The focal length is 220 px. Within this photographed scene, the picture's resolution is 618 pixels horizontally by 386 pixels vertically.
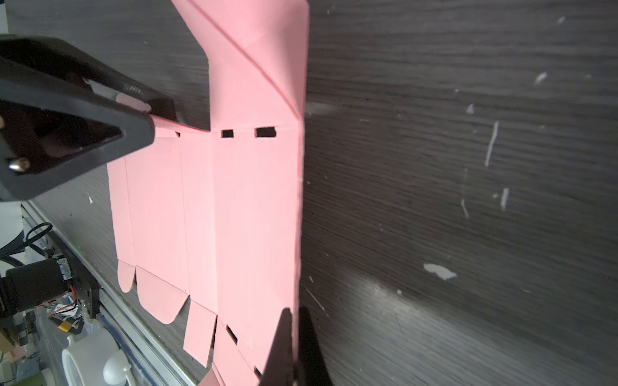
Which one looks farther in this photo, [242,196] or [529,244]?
[242,196]

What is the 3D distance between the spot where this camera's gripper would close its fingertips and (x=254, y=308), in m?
0.047

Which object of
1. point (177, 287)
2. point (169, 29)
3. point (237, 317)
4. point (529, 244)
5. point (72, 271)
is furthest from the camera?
point (72, 271)

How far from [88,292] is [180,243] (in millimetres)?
279

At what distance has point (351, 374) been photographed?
0.134 meters

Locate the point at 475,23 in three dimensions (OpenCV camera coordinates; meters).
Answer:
(0.072, -0.064, 0.086)

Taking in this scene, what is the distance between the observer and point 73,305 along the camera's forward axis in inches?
13.77

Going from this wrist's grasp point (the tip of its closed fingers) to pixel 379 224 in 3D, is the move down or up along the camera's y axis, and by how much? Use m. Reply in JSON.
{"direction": "up", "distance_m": 0.036}

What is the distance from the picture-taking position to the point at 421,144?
0.101 metres

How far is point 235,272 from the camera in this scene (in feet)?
0.475

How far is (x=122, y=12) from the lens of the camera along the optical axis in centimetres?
20.4

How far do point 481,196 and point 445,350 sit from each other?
2.88 inches

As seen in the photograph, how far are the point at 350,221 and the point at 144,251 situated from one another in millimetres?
218

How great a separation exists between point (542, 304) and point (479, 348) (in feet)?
0.103

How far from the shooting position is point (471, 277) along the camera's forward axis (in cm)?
9.8

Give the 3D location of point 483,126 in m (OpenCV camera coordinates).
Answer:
(0.078, -0.027, 0.089)

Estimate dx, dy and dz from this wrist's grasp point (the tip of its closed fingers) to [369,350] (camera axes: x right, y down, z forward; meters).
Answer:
(0.045, 0.035, 0.032)

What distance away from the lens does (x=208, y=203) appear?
16.1 centimetres

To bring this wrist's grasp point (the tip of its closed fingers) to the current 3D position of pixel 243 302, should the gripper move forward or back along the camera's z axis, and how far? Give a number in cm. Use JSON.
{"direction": "forward", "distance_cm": 4.7}

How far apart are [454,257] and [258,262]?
0.099 metres

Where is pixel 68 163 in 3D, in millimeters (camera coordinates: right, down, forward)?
(-123, -16, 117)

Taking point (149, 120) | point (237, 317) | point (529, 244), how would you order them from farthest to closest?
point (237, 317)
point (149, 120)
point (529, 244)

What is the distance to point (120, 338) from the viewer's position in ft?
1.024

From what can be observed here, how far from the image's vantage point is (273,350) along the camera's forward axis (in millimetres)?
69

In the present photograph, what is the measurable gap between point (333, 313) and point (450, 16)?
0.496ft

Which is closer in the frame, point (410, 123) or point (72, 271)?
point (410, 123)

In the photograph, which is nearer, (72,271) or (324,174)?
(324,174)
